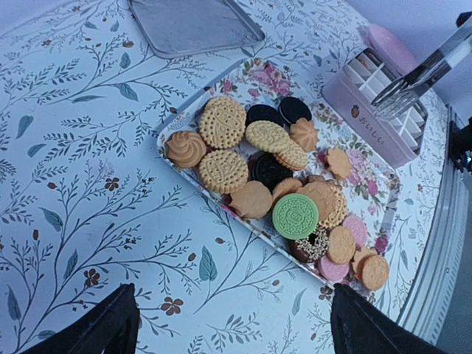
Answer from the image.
Horizontally in the photo, is the path from the metal tin at column 178, row 27 to the flower-shaped orange cookie at column 304, row 133 to the right or to the left?
=> right
To get the tray at column 256, row 81 to the metal tin at column 178, row 27, which way does it have to go in the frame: down or up?
=> up
For the tray at column 256, row 81 to end up at the metal tin at column 178, row 27, does it shift right or left?
=> left
